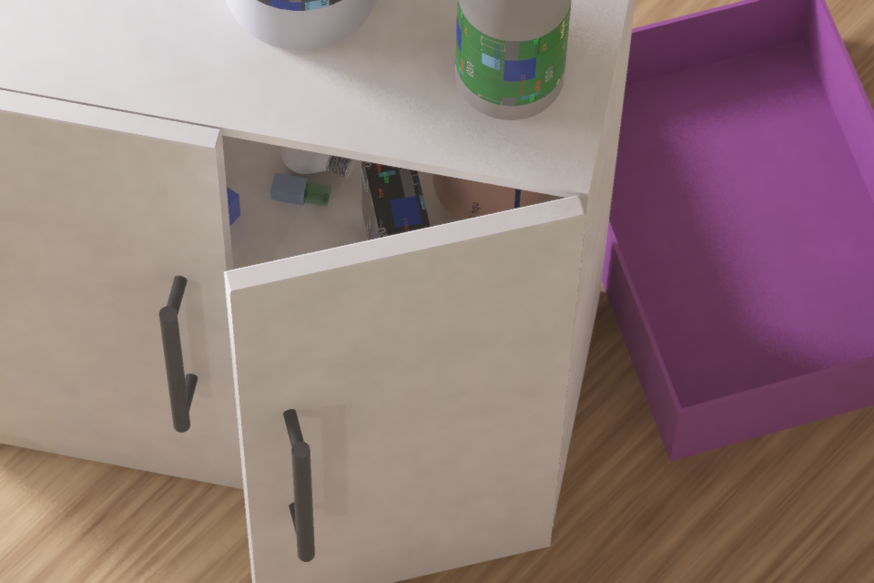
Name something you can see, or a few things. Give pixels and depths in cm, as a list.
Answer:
- plug [299,190]: 201.7 cm

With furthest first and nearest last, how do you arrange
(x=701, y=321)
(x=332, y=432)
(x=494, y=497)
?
(x=701, y=321)
(x=494, y=497)
(x=332, y=432)

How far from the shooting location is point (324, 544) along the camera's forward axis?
6.776 ft

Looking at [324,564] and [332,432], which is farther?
[324,564]

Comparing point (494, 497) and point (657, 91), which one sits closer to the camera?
point (494, 497)

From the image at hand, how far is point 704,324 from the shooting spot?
7.362 ft

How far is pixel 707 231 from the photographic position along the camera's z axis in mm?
2280

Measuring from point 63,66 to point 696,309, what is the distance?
0.602 m

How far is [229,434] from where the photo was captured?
2108mm

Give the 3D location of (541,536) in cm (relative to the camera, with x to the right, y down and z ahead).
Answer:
(6.9, 16.3, 214.4)

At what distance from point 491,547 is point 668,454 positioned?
14.7cm

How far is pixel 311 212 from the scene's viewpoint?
2024 mm

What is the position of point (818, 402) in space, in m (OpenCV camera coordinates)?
(0.259, 0.075, 2.186)

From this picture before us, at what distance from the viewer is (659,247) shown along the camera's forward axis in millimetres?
2273

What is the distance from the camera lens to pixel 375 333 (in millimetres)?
1832

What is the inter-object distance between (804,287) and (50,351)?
0.547 m

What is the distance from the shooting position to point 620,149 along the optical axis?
231.2cm

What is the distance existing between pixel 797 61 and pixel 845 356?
0.244 metres
